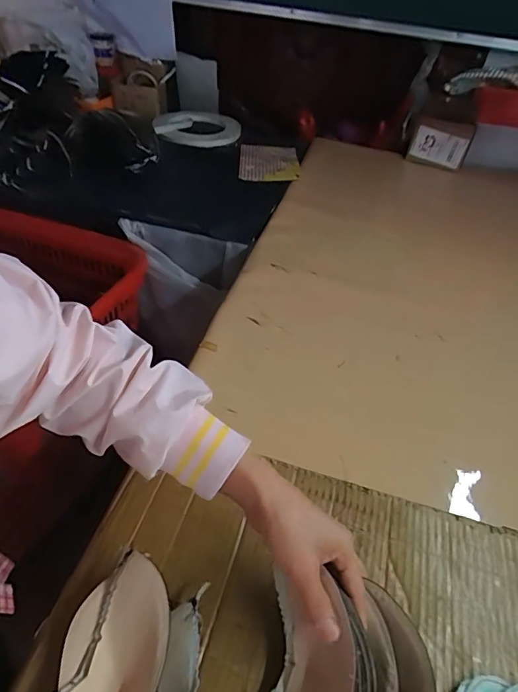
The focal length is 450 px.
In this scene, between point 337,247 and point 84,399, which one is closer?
point 84,399

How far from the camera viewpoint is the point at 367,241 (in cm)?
103.0

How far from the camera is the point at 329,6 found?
110.6 centimetres

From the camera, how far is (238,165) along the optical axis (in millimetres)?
1161

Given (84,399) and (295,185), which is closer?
(84,399)

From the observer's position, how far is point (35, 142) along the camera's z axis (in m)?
0.999

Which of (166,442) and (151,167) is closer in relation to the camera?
(166,442)

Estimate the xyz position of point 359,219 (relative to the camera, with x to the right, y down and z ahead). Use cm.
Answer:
(22.8, -28.5, 102.0)

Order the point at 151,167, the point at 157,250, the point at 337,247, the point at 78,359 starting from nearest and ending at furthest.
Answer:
the point at 78,359 → the point at 337,247 → the point at 157,250 → the point at 151,167

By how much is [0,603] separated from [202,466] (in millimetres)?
238

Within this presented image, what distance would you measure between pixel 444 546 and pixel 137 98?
142.1 cm

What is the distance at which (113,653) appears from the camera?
1.151 feet

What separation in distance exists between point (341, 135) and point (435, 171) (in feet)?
0.958

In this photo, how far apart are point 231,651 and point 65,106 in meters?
1.342

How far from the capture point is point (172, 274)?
3.202ft

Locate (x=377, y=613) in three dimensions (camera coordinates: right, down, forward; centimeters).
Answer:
(9.8, 22.0, 37.1)

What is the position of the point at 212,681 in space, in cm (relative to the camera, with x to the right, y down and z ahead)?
(-3.9, 28.0, 37.7)

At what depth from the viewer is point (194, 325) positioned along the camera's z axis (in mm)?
1005

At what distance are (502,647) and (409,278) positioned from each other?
76.7cm

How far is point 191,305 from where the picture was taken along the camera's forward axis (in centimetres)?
99.3

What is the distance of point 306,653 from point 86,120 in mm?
1158

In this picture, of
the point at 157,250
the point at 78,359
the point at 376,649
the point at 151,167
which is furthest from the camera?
the point at 151,167

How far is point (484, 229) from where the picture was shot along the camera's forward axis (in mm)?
1226
